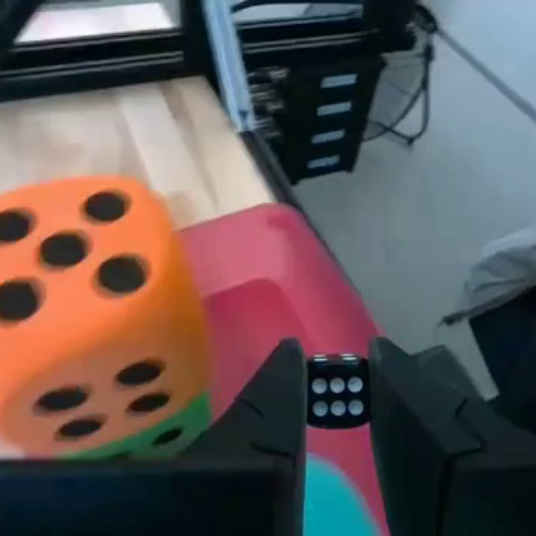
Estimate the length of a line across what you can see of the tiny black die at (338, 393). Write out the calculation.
Physical size ≈ 1.5 cm
Endpoints: (338, 355), (338, 428)
Size in pixels = 428 - 355 = 73 px
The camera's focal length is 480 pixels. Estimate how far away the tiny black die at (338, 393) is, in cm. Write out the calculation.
Distance = focal length * physical size / size in pixels = 480 * 1.5 / 73 = 9.9 cm
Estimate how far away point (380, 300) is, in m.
1.36
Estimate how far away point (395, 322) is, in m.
1.32
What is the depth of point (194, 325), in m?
0.17
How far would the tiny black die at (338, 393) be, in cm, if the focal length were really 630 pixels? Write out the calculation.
Distance = focal length * physical size / size in pixels = 630 * 1.5 / 73 = 12.9 cm
